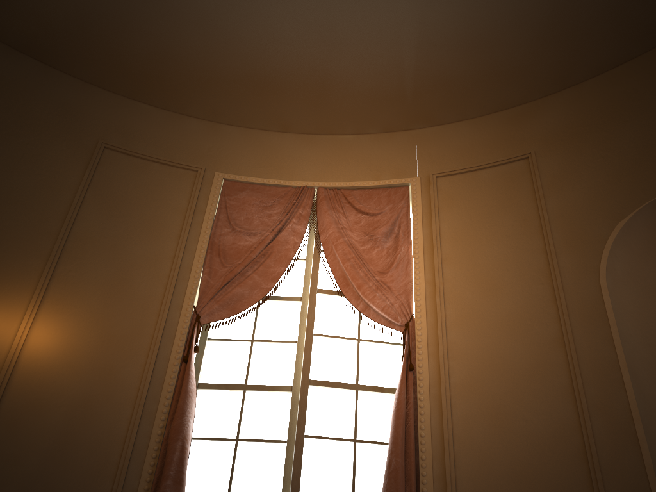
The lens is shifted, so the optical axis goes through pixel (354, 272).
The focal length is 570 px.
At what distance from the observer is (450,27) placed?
354 centimetres

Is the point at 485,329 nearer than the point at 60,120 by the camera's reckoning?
Yes

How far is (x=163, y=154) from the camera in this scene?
12.9 feet

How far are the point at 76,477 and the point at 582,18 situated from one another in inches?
149

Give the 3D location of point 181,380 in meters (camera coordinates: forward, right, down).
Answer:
(3.05, -0.93, 0.58)

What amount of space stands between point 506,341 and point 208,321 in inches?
66.8

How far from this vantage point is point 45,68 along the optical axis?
385 cm

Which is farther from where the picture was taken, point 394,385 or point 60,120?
point 60,120

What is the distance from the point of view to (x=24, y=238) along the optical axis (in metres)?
3.22

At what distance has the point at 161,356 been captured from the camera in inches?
124

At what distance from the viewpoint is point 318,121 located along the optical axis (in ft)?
13.7

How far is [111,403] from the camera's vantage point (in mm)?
2935

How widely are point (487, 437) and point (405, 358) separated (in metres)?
0.60

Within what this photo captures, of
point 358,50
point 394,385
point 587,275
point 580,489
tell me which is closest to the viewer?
point 580,489

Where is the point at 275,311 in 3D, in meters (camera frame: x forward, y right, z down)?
(3.64, -0.50, 0.25)

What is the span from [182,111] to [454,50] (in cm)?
198

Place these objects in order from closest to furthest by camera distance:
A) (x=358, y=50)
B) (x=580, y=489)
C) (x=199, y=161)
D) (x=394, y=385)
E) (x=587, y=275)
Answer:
(x=580, y=489) < (x=587, y=275) < (x=394, y=385) < (x=358, y=50) < (x=199, y=161)

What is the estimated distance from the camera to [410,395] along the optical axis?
3017 mm

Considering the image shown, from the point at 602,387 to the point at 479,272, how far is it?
3.13 ft

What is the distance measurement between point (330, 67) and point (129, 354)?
2.23m

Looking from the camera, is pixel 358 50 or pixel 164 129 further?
pixel 164 129

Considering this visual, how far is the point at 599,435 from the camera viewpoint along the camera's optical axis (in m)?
2.63

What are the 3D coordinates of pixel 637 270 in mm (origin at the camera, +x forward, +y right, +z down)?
(3218, 1606, -9)
